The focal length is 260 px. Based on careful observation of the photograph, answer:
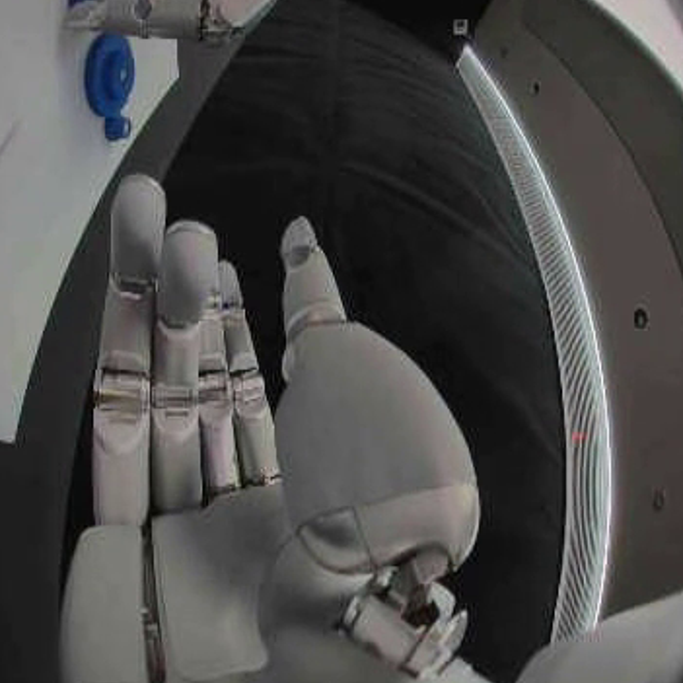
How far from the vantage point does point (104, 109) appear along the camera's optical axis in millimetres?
113

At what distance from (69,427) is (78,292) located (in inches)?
4.64

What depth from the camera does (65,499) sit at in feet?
0.52

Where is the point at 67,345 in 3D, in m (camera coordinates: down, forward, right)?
(0.006, 0.152, -0.251)

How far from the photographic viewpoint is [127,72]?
4.51 inches

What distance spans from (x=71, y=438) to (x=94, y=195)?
0.680 feet

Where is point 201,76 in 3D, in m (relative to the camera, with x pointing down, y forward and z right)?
(-0.367, 0.309, -0.219)

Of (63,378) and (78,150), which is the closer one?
(78,150)

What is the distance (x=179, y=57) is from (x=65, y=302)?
29.3 cm

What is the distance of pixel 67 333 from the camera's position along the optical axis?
150 mm

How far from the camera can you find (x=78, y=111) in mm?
94

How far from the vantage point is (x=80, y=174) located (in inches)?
4.69

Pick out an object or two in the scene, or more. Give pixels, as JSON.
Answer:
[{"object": "dark tabletop", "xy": [312, 115]}]

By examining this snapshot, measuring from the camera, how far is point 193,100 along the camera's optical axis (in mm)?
310

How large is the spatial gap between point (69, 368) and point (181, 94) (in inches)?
13.39

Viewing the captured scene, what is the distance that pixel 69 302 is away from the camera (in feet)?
0.48
